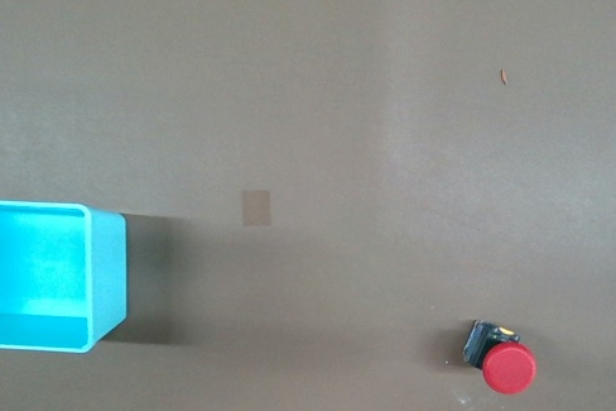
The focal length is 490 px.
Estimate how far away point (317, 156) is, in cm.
40.5
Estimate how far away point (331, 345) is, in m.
0.427
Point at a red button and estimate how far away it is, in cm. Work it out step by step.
Position in the image: (509, 363)
Edges: (482, 368), (535, 368)
Size in the image = 535 - 482 = 53 px
Physical size: about 3.9 cm
Depth = focal length * physical size / size in the image = 490 * 3.9 / 53 = 36.1 cm
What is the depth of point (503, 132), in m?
0.401
